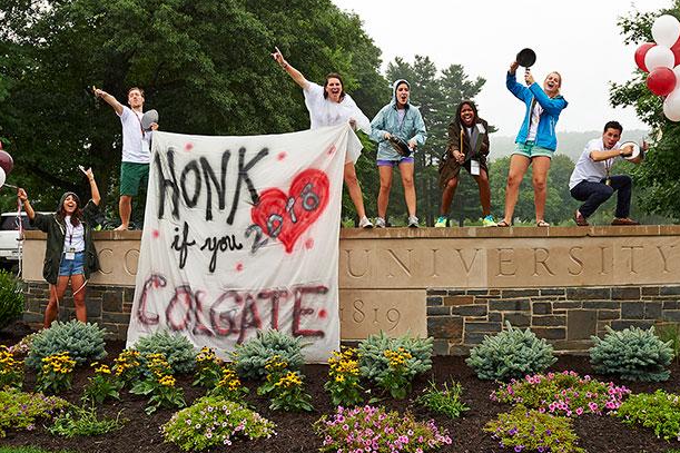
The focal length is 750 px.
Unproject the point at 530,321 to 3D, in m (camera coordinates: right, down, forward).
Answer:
(2.04, 1.01, 8.02)

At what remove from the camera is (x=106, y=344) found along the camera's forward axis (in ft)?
29.4

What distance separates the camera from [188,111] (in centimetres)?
2244

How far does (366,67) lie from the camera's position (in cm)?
4924

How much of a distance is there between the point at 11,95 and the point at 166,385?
797 inches

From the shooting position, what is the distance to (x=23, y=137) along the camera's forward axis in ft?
78.7

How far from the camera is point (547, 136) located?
8.04m

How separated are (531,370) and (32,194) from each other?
80.7 feet

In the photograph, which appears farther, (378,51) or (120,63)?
(378,51)

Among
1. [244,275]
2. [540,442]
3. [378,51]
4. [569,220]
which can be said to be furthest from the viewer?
[378,51]

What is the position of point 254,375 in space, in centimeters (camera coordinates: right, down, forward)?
(-81, 141, 713)

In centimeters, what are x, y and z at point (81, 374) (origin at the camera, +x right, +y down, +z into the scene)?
(-258, 148, 756)

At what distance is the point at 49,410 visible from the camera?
6186mm

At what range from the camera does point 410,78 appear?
6500 centimetres

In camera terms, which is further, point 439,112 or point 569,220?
point 439,112

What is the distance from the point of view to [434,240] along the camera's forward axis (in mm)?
8013

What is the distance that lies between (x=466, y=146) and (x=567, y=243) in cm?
153

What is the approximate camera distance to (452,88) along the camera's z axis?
219 ft

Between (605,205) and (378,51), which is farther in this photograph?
(605,205)

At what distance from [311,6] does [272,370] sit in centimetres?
1915

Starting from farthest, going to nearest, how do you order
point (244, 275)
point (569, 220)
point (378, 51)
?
point (378, 51), point (569, 220), point (244, 275)

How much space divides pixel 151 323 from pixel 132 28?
46.6ft

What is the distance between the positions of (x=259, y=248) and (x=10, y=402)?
2.82 m
